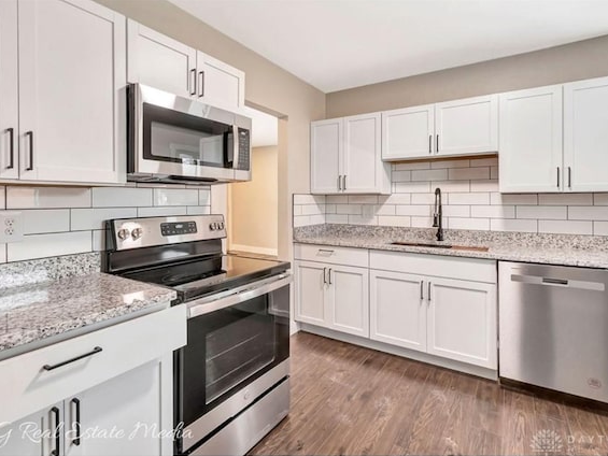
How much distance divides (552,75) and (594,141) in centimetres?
70

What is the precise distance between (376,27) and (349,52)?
0.39m

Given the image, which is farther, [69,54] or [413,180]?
[413,180]

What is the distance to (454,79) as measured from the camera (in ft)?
9.79

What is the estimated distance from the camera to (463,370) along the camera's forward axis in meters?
2.54

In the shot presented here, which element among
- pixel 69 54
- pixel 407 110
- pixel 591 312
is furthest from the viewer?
pixel 407 110

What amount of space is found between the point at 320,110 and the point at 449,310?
2309mm

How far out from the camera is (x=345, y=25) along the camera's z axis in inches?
90.7

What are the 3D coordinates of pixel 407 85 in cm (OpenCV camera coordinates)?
(95, -132, 320)

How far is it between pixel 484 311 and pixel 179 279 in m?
1.99

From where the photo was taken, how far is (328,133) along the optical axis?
3.35 m

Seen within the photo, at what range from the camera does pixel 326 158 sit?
3.37 meters

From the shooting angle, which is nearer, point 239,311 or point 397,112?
point 239,311

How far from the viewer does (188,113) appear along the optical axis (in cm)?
164

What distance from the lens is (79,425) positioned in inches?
42.5

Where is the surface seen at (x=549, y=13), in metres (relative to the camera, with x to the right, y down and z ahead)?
(1.52, -1.33, 2.15)

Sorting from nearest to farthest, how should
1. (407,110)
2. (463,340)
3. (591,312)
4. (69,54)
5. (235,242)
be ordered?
(69,54) → (591,312) → (463,340) → (407,110) → (235,242)

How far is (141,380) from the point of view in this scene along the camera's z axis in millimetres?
1244

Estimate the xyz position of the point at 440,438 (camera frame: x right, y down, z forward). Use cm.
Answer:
(72, 111, 183)

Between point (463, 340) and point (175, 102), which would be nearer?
point (175, 102)

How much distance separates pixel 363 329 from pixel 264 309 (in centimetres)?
137

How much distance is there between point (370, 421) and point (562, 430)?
1.03 metres

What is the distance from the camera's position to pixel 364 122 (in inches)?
124
